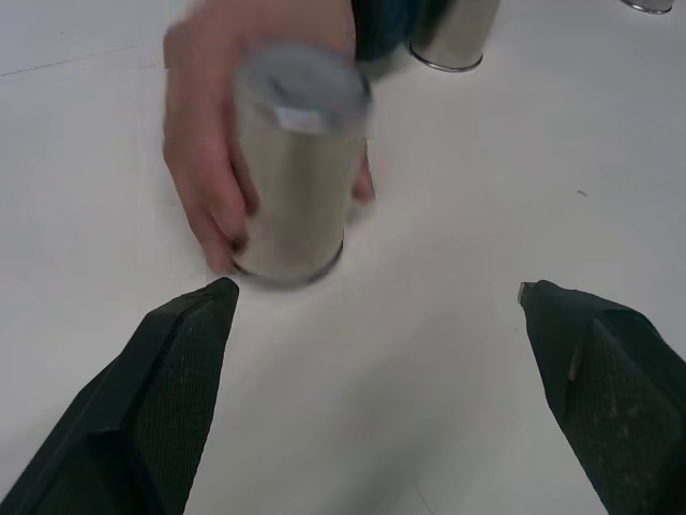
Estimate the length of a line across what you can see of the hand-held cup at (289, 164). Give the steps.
Physical size ~ 4.1 cm
Opposite edges: (247, 164), (359, 164)
Size in the image = 359 - 247 = 112 px
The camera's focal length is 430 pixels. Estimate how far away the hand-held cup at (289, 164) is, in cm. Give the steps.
Depth = focal length * physical size / size in the image = 430 * 4.1 / 112 = 15.7 cm
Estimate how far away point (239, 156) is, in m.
0.155
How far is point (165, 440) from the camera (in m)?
0.065
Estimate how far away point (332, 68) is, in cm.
15.0
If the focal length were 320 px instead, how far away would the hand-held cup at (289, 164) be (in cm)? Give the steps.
Depth = focal length * physical size / size in the image = 320 * 4.1 / 112 = 11.7 cm
